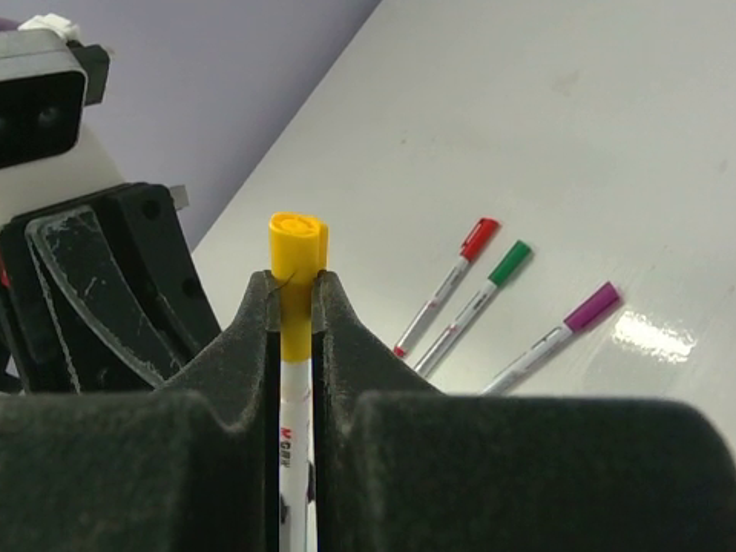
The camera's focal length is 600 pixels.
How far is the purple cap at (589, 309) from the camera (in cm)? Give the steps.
Physical span ~ 3.9 cm
Opposite edges: (569, 326), (615, 290)
Span in the image = sqrt((615 - 569)**2 + (326 - 290)**2) = 58 px
Depth = focal length * physical span / span in the image = 600 * 3.9 / 58 = 40.3 cm
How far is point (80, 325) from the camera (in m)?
0.211
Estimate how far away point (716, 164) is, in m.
0.418
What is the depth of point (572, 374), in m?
0.404
